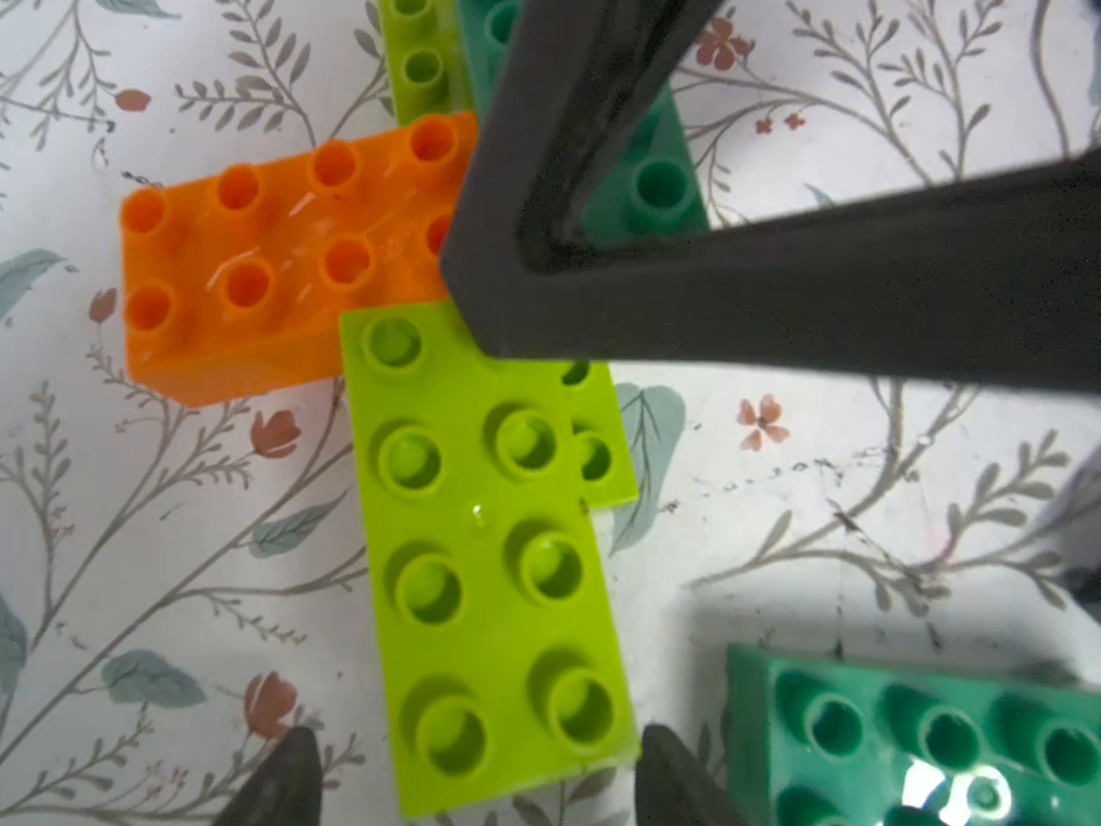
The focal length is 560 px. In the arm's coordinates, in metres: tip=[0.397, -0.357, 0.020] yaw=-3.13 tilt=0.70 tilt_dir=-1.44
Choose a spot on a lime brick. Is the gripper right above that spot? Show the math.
Lime brick: pixel (486, 563)
Going straight down, the gripper lands at: (493, 735)
Offset right in the image: about 0.002 m
Offset up in the image: about 0.029 m
Image right, in the arm's axes = (cos(yaw), sin(yaw)) = (cos(-3.13), sin(-3.13)) = (-1.000, -0.012)
Image up, in the arm's axes = (-sin(yaw), cos(yaw)) = (0.012, -1.000)
Move = offset right * image right + offset up * image up = 0.002 * (-1.000, -0.012) + 0.029 * (0.012, -1.000) = (-0.002, -0.029) m
Goal = tip + move = (0.397, -0.357) + (-0.002, -0.029) = (0.395, -0.386) m
Length of the move = sqrt((-0.002)^2 + (-0.029)^2) = 0.029 m
Lined up (within 0.02 m)? 0.029 >= 0.02, so no
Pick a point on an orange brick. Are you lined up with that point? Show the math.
Orange brick: pixel (277, 258)
Going straight down, the gripper lands at: (493, 735)
Offset right in the image: about -0.033 m
Offset up in the image: about 0.077 m
Image right, in the arm's axes = (cos(yaw), sin(yaw)) = (cos(-3.13), sin(-3.13)) = (-1.000, -0.012)
Image up, in the arm's axes = (-sin(yaw), cos(yaw)) = (0.012, -1.000)
Move = offset right * image right + offset up * image up = -0.033 * (-1.000, -0.012) + 0.077 * (0.012, -1.000) = (0.034, -0.077) m
Goal = tip + move = (0.397, -0.357) + (0.034, -0.077) = (0.431, -0.434) m
Length of the move = sqrt(0.034^2 + (-0.077)^2) = 0.084 m
Lined up (within 0.02 m)? 0.084 >= 0.02, so no
